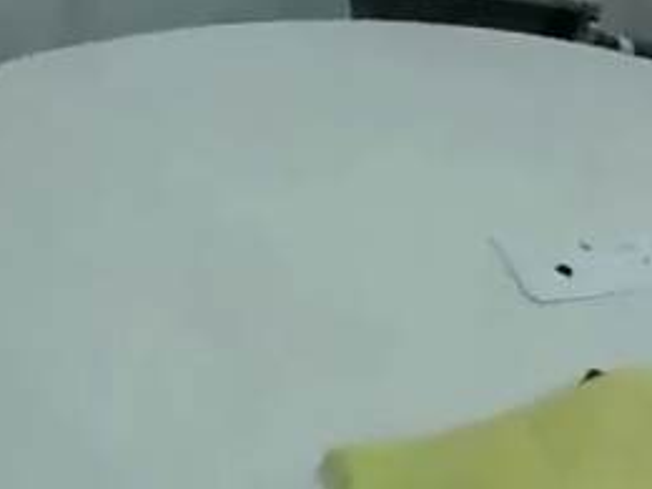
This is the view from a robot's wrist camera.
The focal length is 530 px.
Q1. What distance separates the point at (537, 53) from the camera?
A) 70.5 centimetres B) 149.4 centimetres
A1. A

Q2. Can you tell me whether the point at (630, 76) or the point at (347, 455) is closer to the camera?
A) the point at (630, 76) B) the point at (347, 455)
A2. B

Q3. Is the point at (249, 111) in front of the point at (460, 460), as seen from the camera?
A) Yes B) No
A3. B

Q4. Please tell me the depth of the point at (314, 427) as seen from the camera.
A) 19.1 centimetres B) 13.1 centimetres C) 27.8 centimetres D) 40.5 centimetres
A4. A

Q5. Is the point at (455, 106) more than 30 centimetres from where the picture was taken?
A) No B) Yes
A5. B

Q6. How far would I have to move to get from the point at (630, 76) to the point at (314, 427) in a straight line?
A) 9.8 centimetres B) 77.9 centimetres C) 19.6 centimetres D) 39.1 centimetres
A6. B

